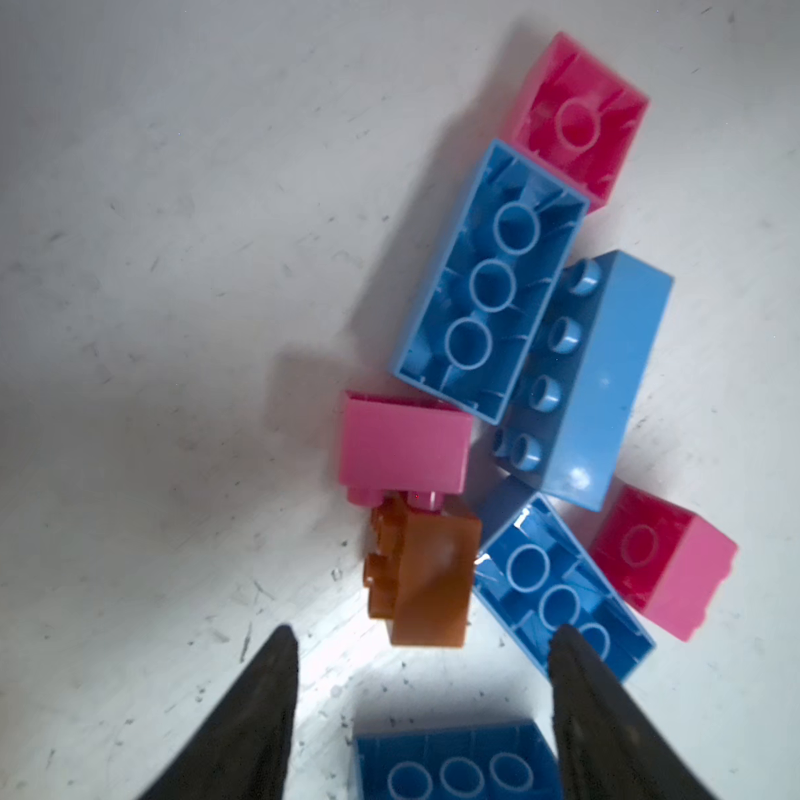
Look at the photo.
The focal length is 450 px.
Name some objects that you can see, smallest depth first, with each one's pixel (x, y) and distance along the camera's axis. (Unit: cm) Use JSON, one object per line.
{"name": "pink toy brick", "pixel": [419, 449], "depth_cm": 11.0}
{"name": "brown toy brick", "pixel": [419, 578], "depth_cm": 11.2}
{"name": "blue toy brick", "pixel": [562, 434], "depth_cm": 11.7}
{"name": "blue toy brick", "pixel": [498, 263], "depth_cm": 12.0}
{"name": "pink toy brick", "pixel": [571, 113], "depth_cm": 12.6}
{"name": "pink toy brick", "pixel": [667, 561], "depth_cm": 12.9}
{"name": "blue toy brick", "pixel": [533, 573], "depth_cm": 13.2}
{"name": "blue toy brick", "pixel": [514, 761], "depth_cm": 14.3}

